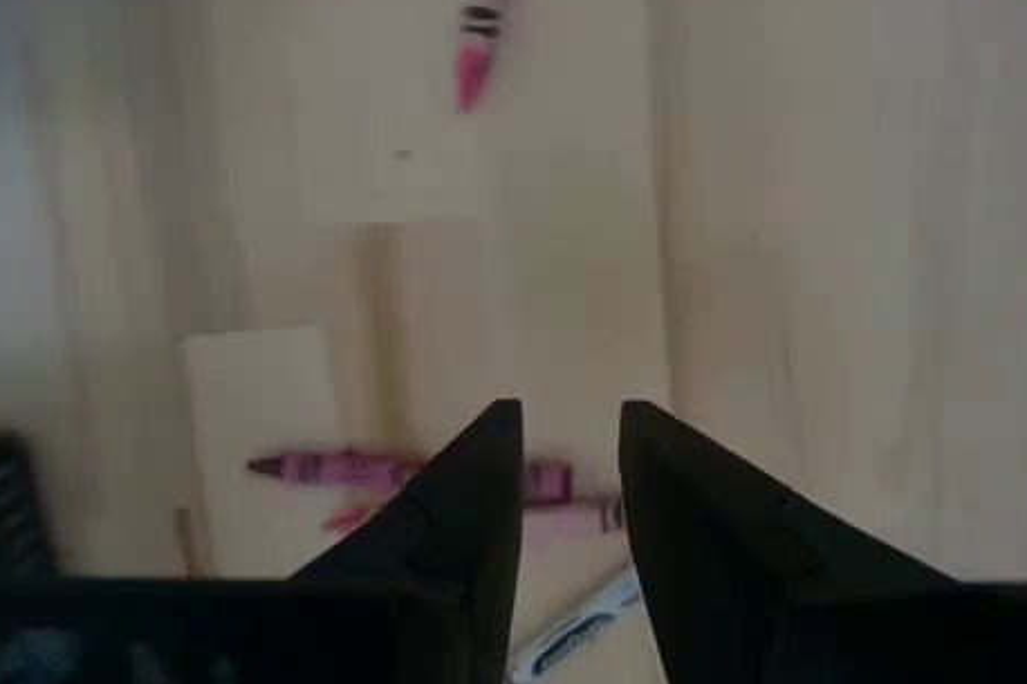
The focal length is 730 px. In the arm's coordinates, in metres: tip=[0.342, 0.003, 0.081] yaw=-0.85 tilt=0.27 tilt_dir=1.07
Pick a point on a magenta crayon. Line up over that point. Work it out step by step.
Magenta crayon: pixel (357, 474)
Going straight down, the gripper lands at: (588, 350)
Gap right in the picture ≈ -0.064 m
Gap up in the picture ≈ -0.035 m
Picture right, in the arm's axes = (cos(yaw), sin(yaw)) = (cos(-0.85), sin(-0.85)) = (0.660, -0.751)
Picture up, in the arm's axes = (-sin(yaw), cos(yaw)) = (0.751, 0.660)
Move = gap right × picture right + gap up × picture up = -0.064 × (0.660, -0.751) + (-0.035) × (0.751, 0.660) = (-0.069, 0.025) m
Target = tip + move = (0.342, 0.003) + (-0.069, 0.025) = (0.273, 0.028) m
Distance to move = √((-0.069)² + 0.025²) = 0.073 m
Lined up already (within 0.02 m)? 0.073 ≥ 0.02, so no
